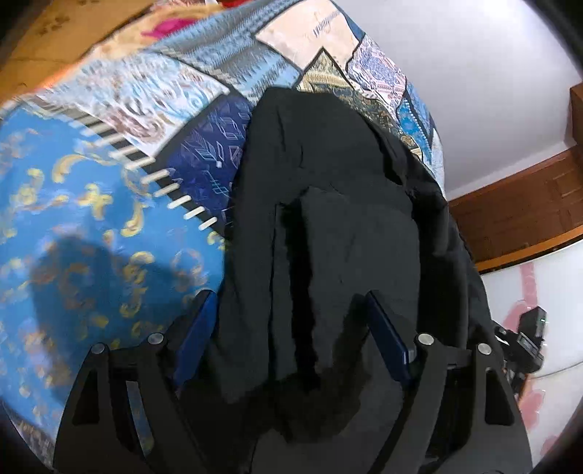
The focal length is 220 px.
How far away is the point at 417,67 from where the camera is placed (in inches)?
34.89

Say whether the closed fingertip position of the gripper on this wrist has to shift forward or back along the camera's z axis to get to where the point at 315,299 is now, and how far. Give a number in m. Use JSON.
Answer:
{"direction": "back", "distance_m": 0.027}

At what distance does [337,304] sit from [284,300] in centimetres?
2.7

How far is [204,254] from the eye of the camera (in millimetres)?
104

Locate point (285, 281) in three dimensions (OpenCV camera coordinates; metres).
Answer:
(-0.004, 0.023, 0.110)

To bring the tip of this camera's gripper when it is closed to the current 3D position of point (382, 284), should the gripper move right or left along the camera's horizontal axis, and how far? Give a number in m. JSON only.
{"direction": "right", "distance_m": 0.055}

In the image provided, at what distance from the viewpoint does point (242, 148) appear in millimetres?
135

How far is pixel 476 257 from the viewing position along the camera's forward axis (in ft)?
4.969

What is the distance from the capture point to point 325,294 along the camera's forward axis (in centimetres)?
10.8

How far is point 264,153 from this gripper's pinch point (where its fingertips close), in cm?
8.7

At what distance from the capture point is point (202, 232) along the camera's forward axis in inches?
4.12

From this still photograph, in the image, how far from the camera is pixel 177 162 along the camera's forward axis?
0.100 m

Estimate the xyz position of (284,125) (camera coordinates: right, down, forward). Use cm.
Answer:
(-0.7, -7.7, 14.3)

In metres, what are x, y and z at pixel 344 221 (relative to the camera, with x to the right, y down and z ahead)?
(0.030, -0.009, 0.129)

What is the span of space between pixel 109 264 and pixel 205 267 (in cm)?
4.8

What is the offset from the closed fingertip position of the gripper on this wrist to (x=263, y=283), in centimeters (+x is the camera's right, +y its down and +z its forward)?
(-1.4, -1.1, -2.5)

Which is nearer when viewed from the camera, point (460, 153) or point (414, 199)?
point (414, 199)

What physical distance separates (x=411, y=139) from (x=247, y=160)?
0.318 m

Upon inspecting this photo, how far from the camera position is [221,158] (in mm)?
122

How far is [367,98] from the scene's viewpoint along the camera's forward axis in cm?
33.2

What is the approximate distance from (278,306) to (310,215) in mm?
49

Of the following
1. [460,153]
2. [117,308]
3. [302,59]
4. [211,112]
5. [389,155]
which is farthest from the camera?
[460,153]

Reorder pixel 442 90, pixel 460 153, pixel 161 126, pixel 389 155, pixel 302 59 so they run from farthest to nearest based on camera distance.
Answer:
pixel 460 153 > pixel 442 90 > pixel 302 59 > pixel 389 155 > pixel 161 126

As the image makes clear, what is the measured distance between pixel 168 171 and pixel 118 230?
3.9cm

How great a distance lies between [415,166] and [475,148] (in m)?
1.881

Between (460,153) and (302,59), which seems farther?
(460,153)

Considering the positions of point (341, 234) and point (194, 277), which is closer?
point (194, 277)
